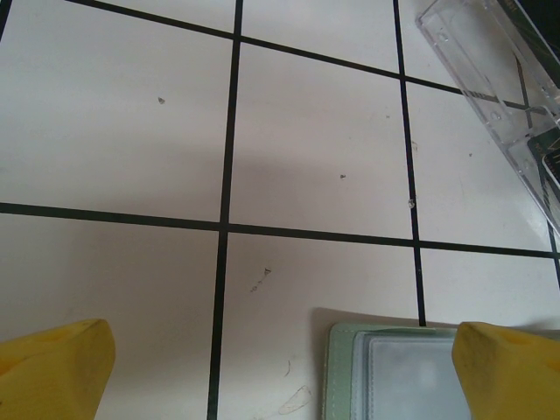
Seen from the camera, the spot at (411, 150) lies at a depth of 0.194 m.
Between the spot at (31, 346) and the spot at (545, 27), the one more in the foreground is the spot at (31, 346).
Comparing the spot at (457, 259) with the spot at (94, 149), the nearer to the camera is the spot at (94, 149).
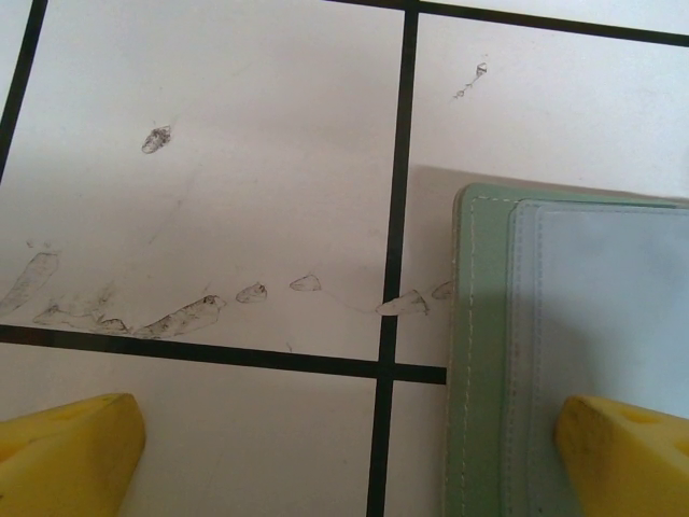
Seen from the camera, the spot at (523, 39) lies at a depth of 0.119 m.
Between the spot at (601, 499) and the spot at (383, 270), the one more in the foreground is the spot at (601, 499).
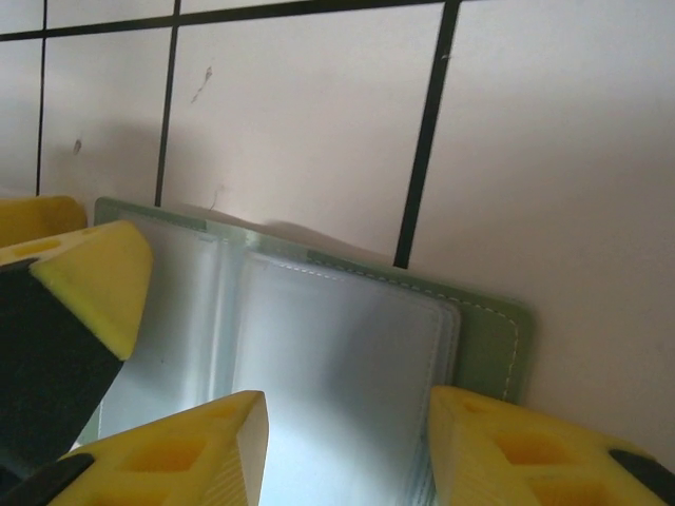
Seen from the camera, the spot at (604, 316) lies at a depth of 0.080 m.
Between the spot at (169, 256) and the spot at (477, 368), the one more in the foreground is the spot at (477, 368).
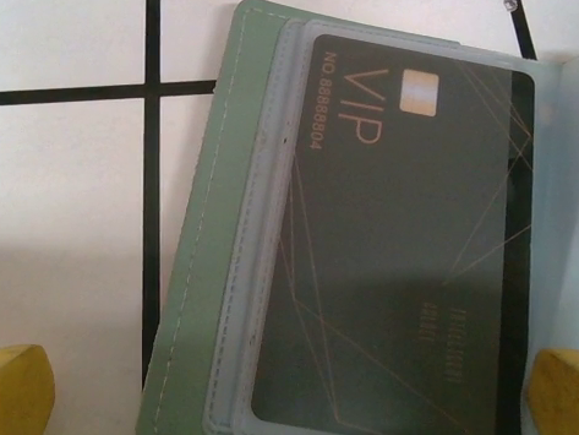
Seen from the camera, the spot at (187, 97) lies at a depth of 0.120 m.
